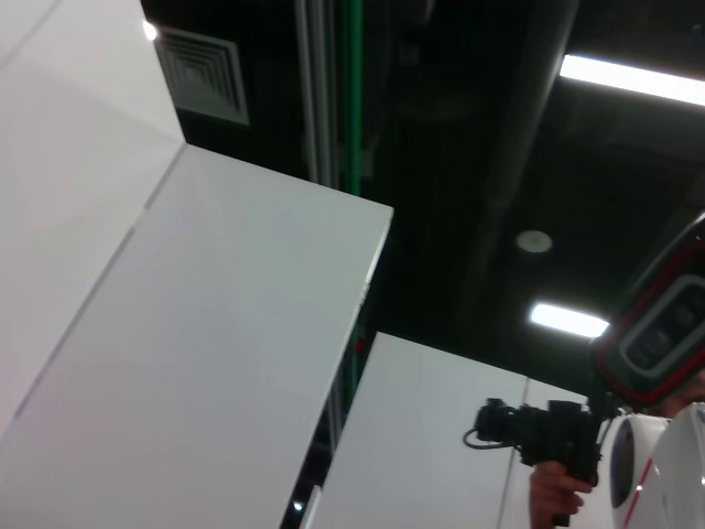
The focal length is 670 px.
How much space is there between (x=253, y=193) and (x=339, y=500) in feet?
2.18

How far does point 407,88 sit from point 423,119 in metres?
0.19

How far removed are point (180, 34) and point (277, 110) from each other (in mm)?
538

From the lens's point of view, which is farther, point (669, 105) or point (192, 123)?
point (192, 123)

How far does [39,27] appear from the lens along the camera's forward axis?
0.79 meters

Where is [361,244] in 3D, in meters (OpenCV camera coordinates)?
(0.028, -0.040, 1.126)

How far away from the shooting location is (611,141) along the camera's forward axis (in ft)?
9.85

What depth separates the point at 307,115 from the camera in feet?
9.39

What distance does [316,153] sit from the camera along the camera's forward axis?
3.00 m

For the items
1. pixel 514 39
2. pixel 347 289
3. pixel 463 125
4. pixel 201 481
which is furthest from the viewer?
pixel 463 125

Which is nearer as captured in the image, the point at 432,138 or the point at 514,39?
the point at 514,39

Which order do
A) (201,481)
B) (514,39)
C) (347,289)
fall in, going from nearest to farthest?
(201,481) → (347,289) → (514,39)

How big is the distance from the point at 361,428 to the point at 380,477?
0.12 meters

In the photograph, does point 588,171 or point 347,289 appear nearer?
point 347,289

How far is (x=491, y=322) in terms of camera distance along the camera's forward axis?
4.39 meters

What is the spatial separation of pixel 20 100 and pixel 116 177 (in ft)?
0.79

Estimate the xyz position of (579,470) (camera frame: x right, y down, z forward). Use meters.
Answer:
(0.261, 0.224, 0.751)

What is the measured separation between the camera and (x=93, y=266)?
1.01 m

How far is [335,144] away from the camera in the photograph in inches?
120.15

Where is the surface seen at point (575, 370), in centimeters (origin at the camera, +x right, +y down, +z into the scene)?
(146.3, 65.3, 428.6)

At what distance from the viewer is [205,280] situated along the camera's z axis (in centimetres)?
106.7

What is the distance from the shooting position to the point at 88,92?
904mm

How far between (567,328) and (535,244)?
0.56m
